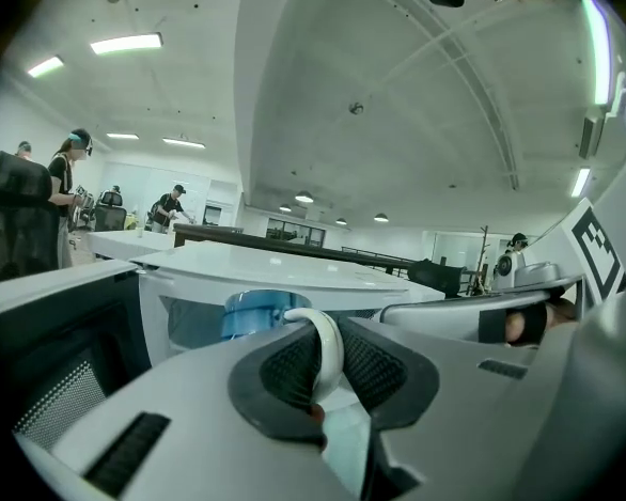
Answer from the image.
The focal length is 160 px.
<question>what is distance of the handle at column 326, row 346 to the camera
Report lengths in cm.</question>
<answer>about 10 cm</answer>
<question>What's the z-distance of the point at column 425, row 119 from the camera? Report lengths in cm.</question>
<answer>about 189 cm</answer>
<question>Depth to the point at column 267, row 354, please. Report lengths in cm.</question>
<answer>about 7 cm</answer>
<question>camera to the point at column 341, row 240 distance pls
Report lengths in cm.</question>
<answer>about 693 cm</answer>
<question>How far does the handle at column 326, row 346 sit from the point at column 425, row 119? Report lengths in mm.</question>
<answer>about 3514 mm</answer>
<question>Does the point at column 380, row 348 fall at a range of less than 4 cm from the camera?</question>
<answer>no</answer>
